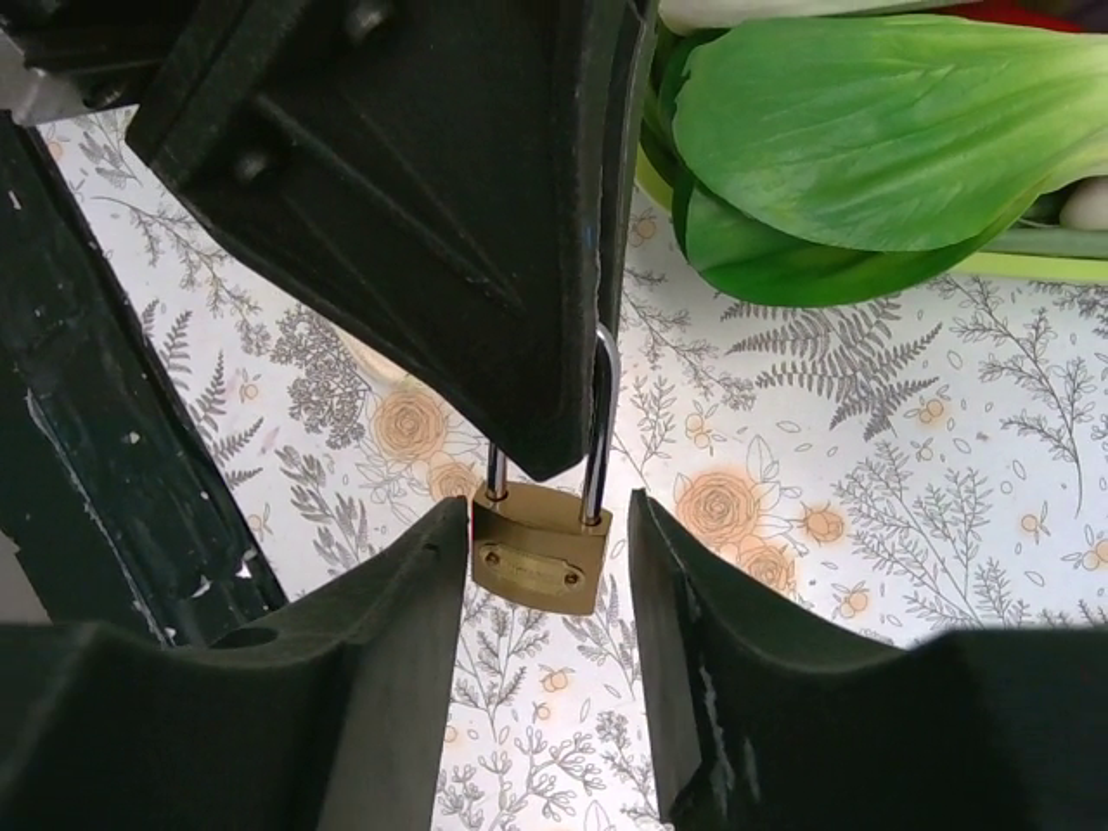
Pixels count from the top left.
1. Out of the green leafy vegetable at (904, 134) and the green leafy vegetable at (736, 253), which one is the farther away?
green leafy vegetable at (736, 253)
